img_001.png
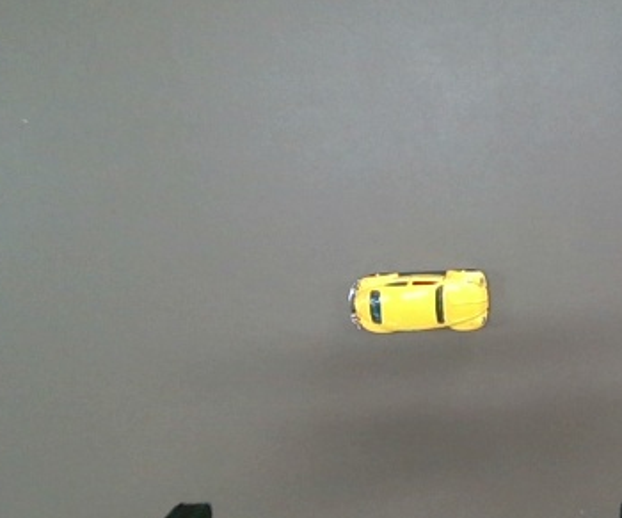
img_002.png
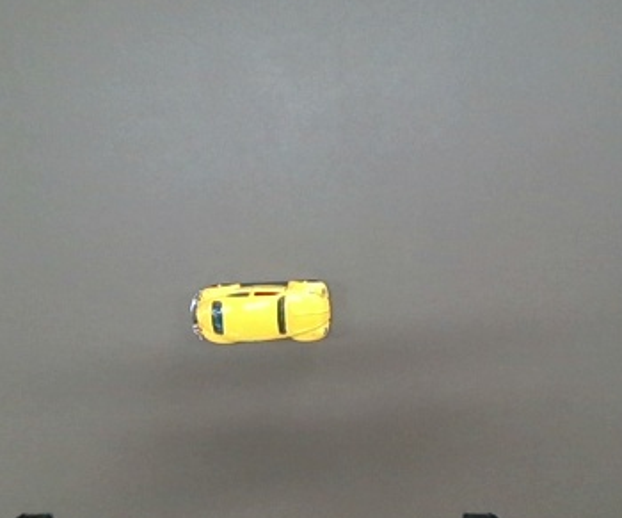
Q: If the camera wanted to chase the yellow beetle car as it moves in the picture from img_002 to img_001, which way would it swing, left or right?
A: Right
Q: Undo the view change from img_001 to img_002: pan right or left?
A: Left
